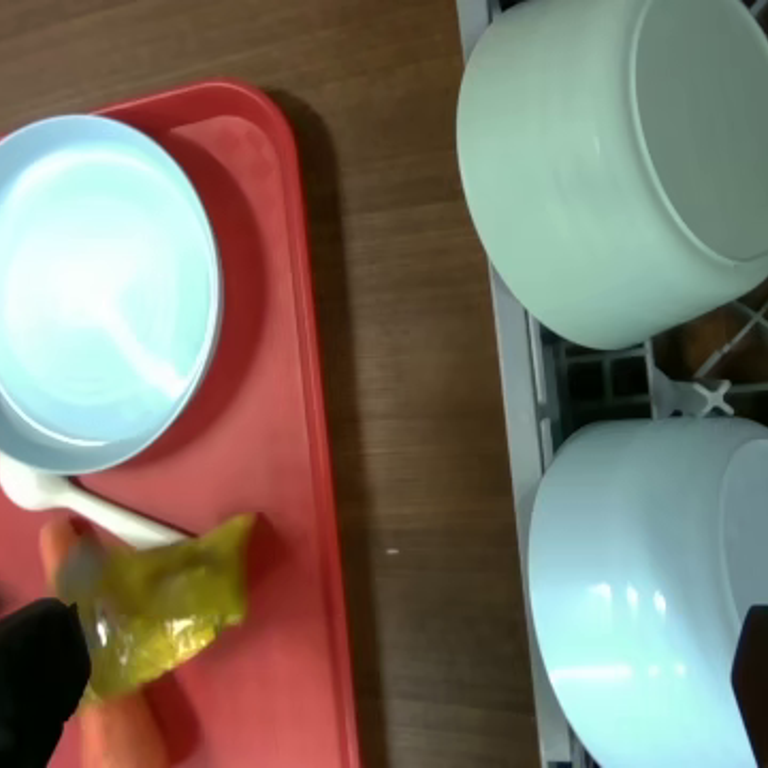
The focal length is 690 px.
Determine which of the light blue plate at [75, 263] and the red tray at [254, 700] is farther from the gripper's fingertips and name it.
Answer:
light blue plate
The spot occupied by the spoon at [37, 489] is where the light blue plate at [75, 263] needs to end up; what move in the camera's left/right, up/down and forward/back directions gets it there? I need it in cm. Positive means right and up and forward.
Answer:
[-2.1, -12.2, +0.1]
